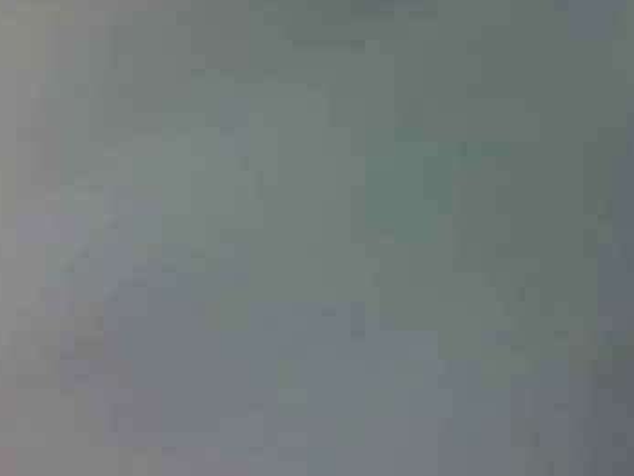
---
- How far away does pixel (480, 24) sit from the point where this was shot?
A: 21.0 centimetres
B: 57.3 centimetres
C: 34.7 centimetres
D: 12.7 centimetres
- A: 21.0 centimetres
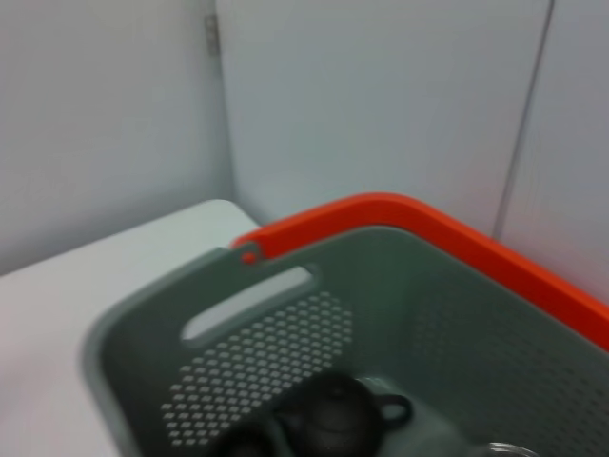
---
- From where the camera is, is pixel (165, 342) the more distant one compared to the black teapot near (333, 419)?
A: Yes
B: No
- B: No
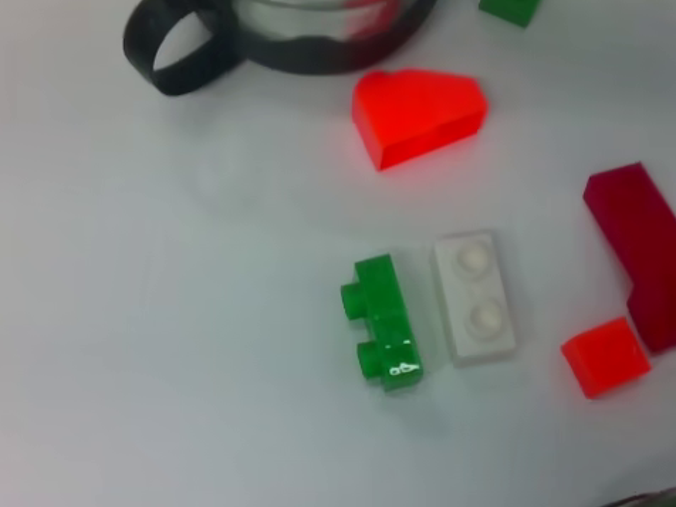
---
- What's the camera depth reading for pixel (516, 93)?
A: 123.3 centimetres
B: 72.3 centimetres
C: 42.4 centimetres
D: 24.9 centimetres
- D: 24.9 centimetres
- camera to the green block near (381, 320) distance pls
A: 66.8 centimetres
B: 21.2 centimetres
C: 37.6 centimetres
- B: 21.2 centimetres
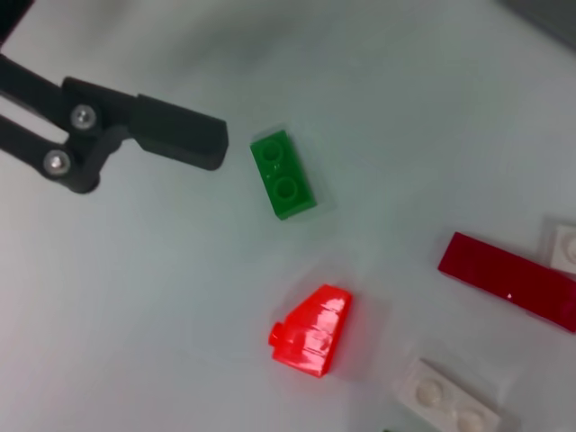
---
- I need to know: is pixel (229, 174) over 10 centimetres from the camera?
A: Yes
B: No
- A: Yes
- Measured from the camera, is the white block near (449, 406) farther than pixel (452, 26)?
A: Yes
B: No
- B: No
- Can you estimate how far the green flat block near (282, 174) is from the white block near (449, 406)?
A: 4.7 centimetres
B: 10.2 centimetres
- B: 10.2 centimetres
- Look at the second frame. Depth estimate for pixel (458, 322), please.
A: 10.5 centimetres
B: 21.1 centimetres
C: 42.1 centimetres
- C: 42.1 centimetres
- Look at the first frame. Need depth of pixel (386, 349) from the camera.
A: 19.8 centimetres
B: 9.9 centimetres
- A: 19.8 centimetres
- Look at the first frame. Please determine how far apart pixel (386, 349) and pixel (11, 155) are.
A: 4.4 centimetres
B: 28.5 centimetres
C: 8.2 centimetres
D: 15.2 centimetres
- C: 8.2 centimetres
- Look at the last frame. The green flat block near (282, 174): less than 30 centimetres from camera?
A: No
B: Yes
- B: Yes
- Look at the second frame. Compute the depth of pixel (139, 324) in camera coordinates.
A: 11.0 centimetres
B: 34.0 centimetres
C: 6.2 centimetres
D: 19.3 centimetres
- B: 34.0 centimetres
